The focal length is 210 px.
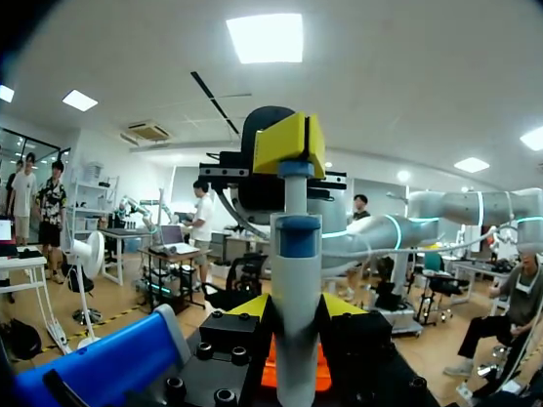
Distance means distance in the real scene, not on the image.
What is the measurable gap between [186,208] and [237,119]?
141.74 inches

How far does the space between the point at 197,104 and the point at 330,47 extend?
193.3 centimetres

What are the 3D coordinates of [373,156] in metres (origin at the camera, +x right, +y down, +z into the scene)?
(1.947, -0.940, 3.603)

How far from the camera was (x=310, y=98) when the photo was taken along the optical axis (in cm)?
225.7

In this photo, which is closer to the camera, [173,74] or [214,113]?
[173,74]

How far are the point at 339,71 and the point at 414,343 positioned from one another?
289.9cm

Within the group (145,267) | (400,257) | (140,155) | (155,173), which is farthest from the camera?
(155,173)

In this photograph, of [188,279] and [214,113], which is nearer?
[188,279]

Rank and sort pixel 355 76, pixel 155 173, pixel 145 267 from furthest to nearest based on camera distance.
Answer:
1. pixel 155 173
2. pixel 145 267
3. pixel 355 76

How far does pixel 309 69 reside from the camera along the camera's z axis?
1732 mm

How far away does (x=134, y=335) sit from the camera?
0.152m

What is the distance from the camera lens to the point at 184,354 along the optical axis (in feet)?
0.671

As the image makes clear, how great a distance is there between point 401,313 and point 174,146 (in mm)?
4890

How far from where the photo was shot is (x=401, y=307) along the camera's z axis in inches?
68.04

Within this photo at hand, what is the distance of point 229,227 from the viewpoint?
14.794 ft

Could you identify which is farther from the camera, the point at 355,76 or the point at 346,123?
the point at 346,123

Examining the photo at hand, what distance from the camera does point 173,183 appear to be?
5.905 metres

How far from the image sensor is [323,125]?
114.63 inches

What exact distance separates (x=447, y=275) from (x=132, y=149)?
6553 mm

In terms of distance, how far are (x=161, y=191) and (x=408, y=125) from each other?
3644 millimetres

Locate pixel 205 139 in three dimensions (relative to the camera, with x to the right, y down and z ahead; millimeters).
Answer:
(-1348, -1305, 3917)

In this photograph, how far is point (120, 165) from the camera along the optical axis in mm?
3976

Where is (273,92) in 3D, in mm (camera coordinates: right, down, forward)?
(-1, -1322, 2212)
